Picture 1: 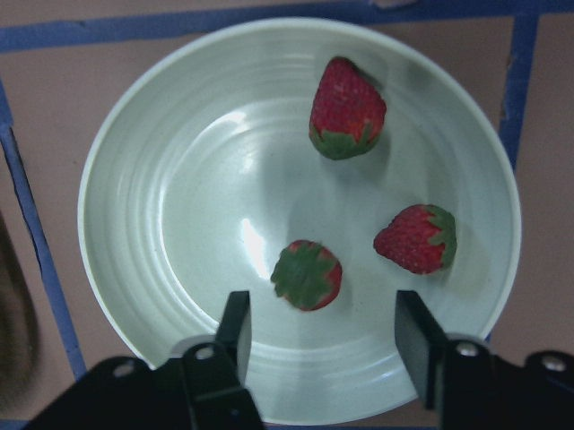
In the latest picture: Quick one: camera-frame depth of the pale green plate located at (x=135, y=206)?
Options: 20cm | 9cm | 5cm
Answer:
20cm
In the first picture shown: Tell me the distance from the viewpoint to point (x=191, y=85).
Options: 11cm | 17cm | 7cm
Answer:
17cm
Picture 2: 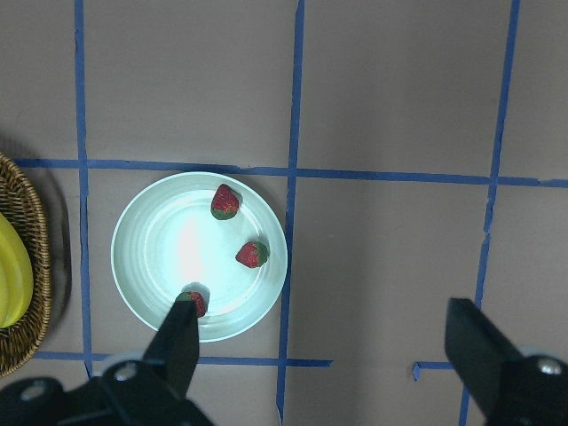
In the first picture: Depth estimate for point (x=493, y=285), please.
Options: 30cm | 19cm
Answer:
19cm
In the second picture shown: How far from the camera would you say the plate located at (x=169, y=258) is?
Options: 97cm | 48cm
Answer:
48cm
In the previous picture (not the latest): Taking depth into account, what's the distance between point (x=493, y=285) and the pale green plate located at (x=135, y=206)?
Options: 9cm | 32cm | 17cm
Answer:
17cm
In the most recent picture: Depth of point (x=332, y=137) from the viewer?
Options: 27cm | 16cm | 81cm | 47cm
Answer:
47cm
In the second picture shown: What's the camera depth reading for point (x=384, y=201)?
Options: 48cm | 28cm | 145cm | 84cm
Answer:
48cm
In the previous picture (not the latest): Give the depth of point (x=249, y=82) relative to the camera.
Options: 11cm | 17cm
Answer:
17cm
